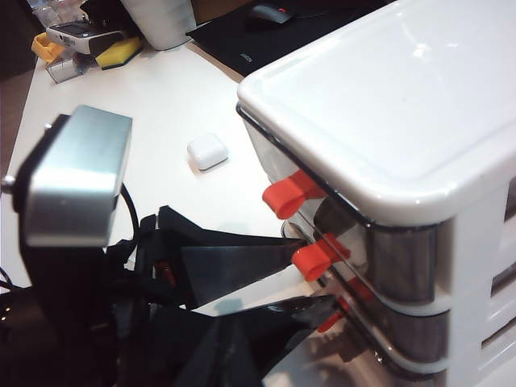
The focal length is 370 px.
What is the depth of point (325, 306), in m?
0.172
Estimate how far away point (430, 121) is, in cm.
12.4
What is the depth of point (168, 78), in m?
0.723
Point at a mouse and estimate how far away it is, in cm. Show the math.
Position in the image: (264, 15)
Opposite edges: (247, 14), (294, 14)
Size in pixels = 294 − 247 = 47 px
True size ≈ 9.5 cm
Distance from the camera = focal length × true size / size in pixels = 370 × 9.5 / 47 = 74.8 cm
